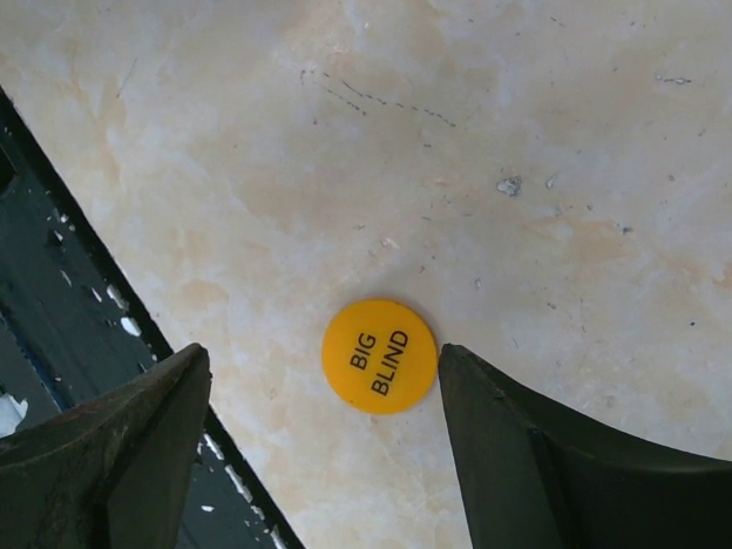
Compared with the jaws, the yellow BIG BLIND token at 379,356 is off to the right.
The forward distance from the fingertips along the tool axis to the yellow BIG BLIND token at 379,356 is 32 millimeters.
